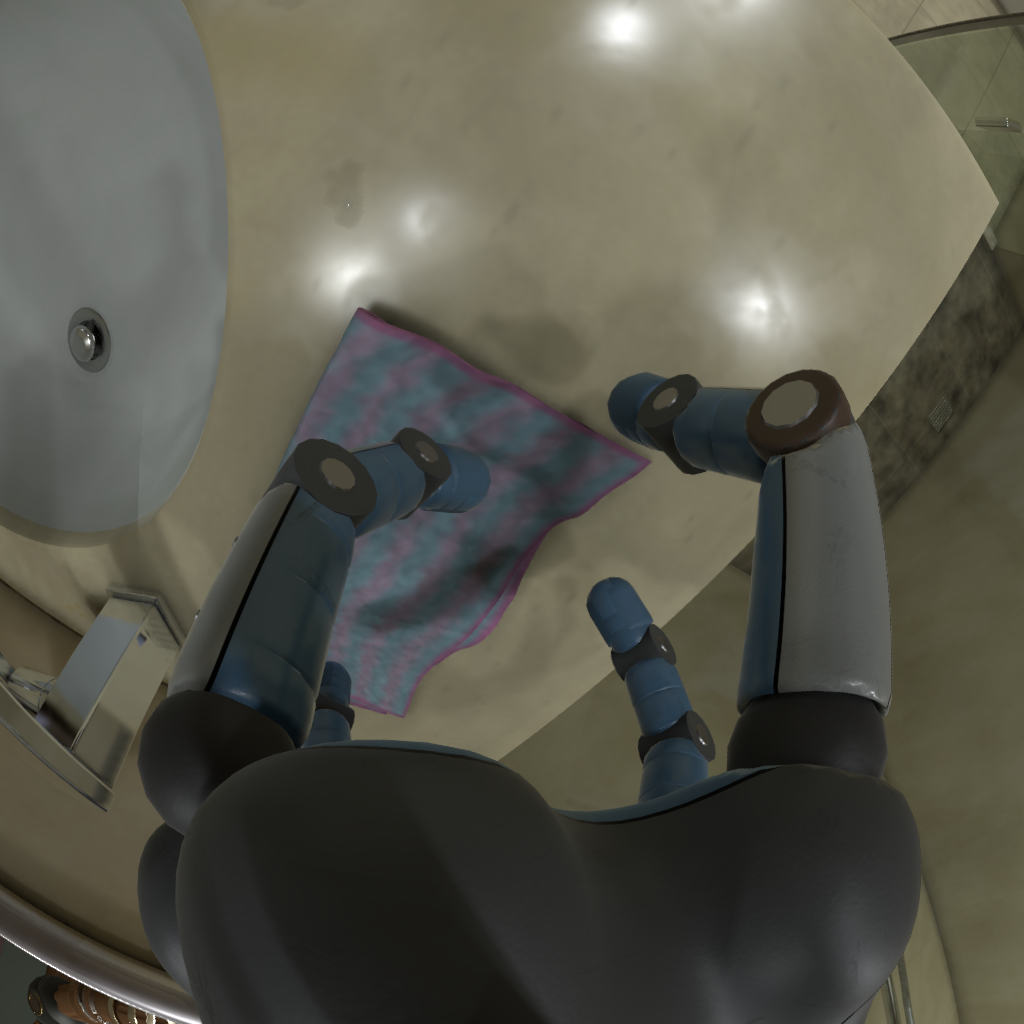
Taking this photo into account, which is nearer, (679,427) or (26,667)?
(679,427)

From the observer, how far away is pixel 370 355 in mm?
161

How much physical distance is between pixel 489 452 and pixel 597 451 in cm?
4.5

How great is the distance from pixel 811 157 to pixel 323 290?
19.9 centimetres

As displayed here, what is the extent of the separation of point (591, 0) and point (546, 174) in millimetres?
75

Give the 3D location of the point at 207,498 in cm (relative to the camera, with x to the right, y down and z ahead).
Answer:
(-15.6, -0.7, 21.0)

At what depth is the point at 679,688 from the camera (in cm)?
16.1

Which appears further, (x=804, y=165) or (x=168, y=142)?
(x=168, y=142)

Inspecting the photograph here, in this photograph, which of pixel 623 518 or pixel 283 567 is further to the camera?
pixel 623 518

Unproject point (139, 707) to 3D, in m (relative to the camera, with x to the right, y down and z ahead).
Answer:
(-0.235, 0.123, 0.217)

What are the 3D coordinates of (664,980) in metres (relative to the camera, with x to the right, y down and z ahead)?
(0.014, 0.042, 0.026)

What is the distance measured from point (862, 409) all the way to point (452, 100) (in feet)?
0.73

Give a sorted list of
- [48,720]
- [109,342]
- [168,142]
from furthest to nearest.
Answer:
[109,342], [168,142], [48,720]

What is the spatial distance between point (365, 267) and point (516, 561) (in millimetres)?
146

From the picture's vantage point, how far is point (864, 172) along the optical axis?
12.2 centimetres

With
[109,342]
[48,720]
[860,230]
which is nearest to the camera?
[860,230]

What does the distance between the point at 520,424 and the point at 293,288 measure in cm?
10.6

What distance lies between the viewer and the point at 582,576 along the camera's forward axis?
0.24m

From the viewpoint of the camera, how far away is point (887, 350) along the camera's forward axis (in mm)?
166

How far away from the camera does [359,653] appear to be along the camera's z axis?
271 millimetres

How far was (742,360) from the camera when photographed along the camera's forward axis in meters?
0.17

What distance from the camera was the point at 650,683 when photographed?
0.536 feet

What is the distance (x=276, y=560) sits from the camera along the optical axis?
0.07 m
